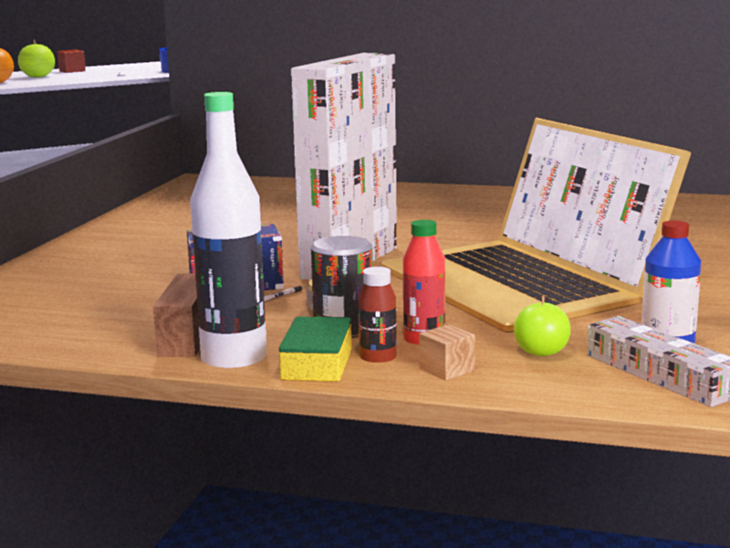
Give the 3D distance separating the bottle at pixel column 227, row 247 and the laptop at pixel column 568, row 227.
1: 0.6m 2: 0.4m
1: 0.6m
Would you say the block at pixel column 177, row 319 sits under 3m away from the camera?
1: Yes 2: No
1: Yes
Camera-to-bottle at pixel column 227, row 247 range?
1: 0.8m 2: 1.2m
2: 1.2m
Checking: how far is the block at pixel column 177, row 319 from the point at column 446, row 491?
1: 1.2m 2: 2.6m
1: 1.2m
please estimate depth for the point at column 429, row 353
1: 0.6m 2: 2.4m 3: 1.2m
3: 1.2m
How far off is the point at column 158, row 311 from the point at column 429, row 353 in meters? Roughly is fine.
0.3m
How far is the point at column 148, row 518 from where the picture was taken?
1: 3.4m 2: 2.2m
2: 2.2m
